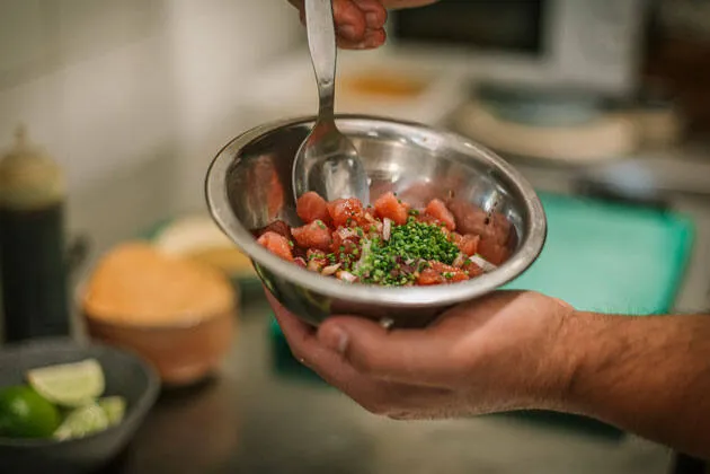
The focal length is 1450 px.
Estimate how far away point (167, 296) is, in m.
1.193
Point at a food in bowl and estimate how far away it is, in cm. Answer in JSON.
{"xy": [391, 239], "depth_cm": 81.3}
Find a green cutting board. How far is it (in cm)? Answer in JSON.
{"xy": [611, 255], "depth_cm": 141.3}
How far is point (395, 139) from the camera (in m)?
0.868
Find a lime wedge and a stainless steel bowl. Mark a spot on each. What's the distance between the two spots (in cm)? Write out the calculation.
Lime wedge: at (69, 383), depth ≈ 108.5 cm
Stainless steel bowl: at (388, 169), depth ≈ 87.1 cm
Offset in the image plane ≈ 27.8 cm
Depth offset = 108.5 - 87.1 = 21.4 cm
Straight-line distance = sqrt(offset in the image plane^2 + depth offset^2) = sqrt(27.8^2 + 21.4^2) = 35.1 cm
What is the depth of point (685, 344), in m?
0.832
